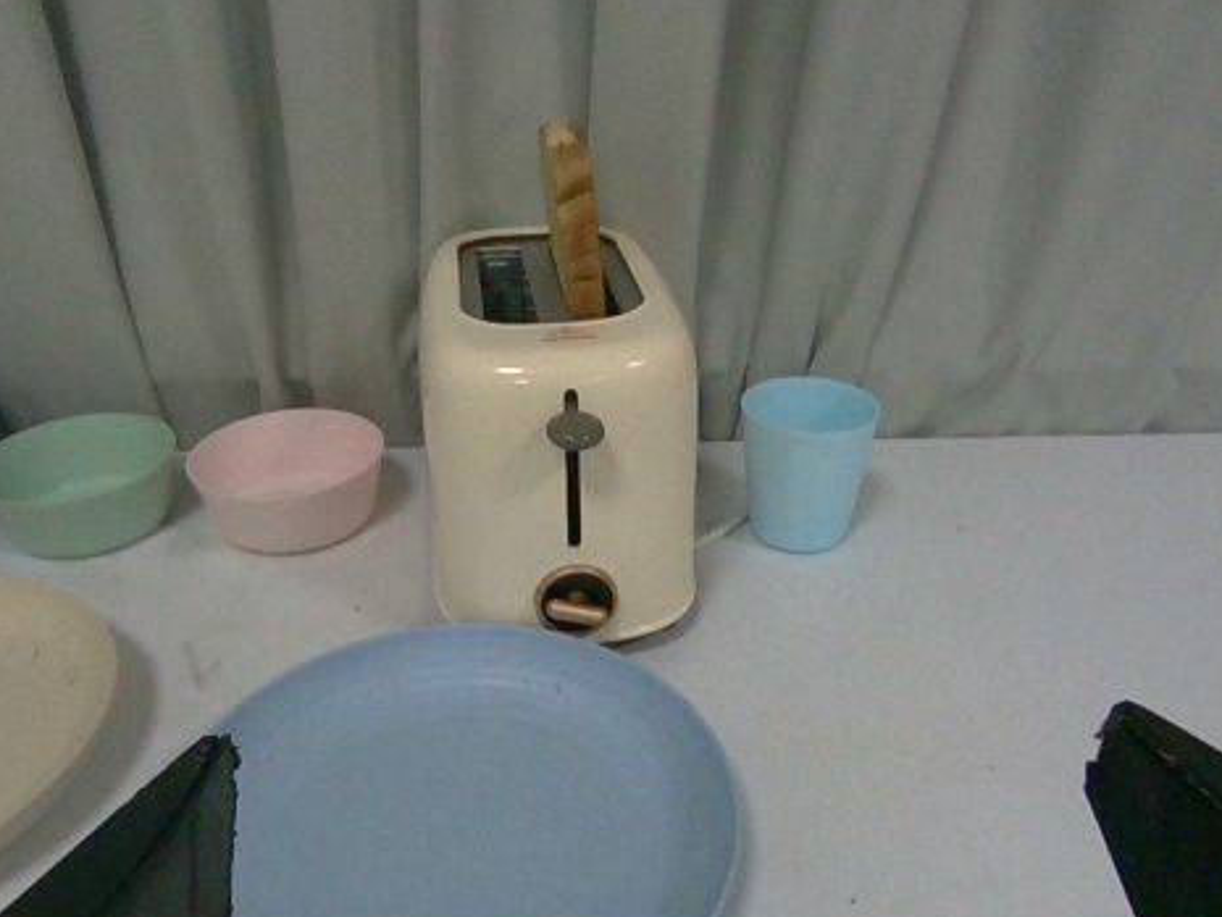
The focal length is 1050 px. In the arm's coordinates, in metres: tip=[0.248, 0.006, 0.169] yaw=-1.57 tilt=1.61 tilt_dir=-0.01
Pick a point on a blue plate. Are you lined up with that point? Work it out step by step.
Blue plate: at (461, 839)
Where the gripper would land if lowered straight down: below the picture
Error right in the picture: about -0.046 m
Error up in the picture: about 0.232 m
Picture right, in the arm's axes = (cos(yaw), sin(yaw)) = (cos(-1.57), sin(-1.57)) = (0.001, -1.000)
Picture up, in the arm's axes = (-sin(yaw), cos(yaw)) = (1.000, 0.001)
Move = error right * picture right + error up * picture up = -0.046 * (0.001, -1.000) + 0.232 * (1.000, 0.001) = (0.232, 0.046) m
Goal = tip + move = (0.248, 0.006) + (0.232, 0.046) = (0.480, 0.052) m
Distance to move = sqrt(0.232^2 + 0.046^2) = 0.237 m
Lined up (within 0.02 m)? 0.237 >= 0.02, so no
